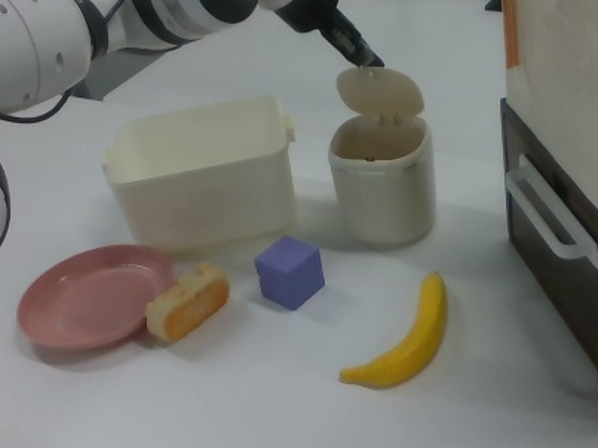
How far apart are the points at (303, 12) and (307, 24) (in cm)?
1.9
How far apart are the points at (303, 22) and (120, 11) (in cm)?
21.3
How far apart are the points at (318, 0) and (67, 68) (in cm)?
36.9
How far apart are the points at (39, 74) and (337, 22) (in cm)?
42.0
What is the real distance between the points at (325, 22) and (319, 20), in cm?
0.9
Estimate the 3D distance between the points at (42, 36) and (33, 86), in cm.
4.2
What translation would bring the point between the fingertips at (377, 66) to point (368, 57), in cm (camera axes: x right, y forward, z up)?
-1.1, -2.8, 0.7
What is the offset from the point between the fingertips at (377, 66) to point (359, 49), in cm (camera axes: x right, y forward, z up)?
-2.2, -9.6, 0.6
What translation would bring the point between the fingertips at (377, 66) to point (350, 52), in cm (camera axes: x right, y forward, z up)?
-3.2, -10.2, 0.2
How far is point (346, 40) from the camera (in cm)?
106.4
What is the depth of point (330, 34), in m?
1.063
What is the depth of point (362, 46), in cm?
106.8
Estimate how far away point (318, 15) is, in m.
1.044
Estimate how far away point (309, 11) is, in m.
1.037
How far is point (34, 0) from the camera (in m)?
0.716
